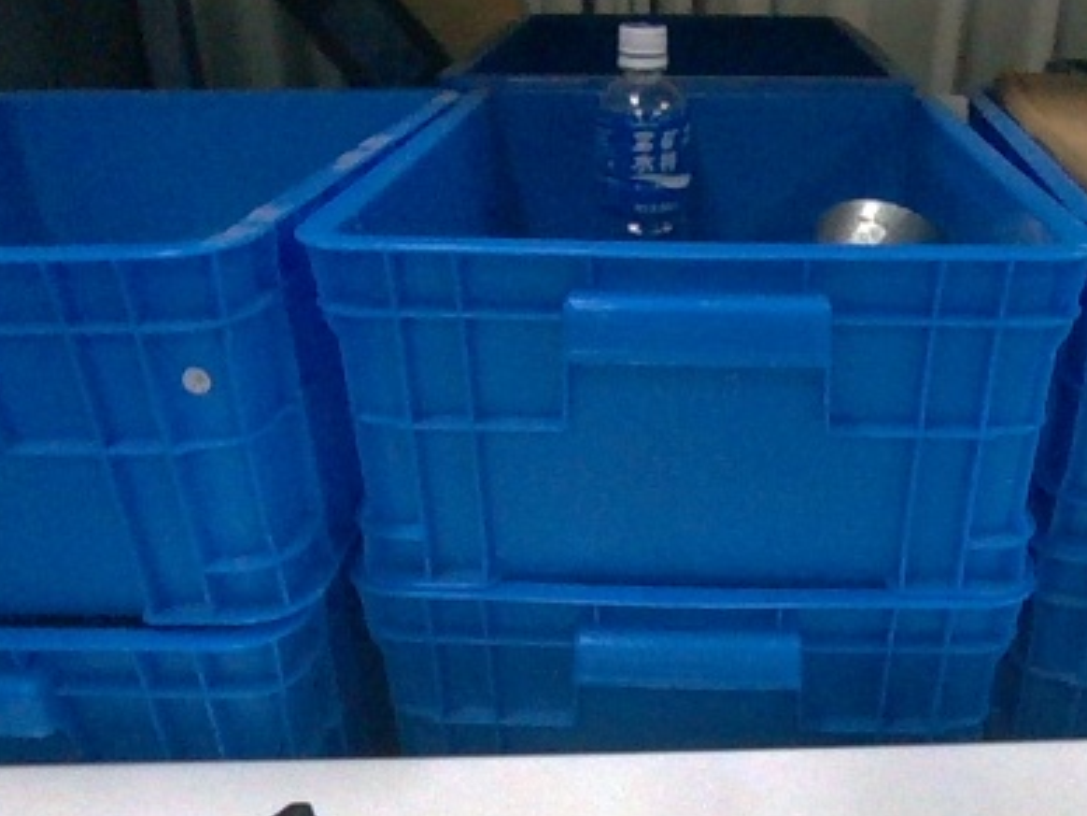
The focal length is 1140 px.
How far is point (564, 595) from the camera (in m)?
0.51
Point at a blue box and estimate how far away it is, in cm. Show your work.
Pixel: (741, 408)
Edge pixels: (340, 336), (1063, 336)
Apparent size = 1063 - 340 = 723 px
True size ≈ 28.9 cm
Depth = focal length * true size / apparent size = 1140 * 28.9 / 723 = 45.6 cm
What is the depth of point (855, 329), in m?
0.45
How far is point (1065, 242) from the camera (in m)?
0.45
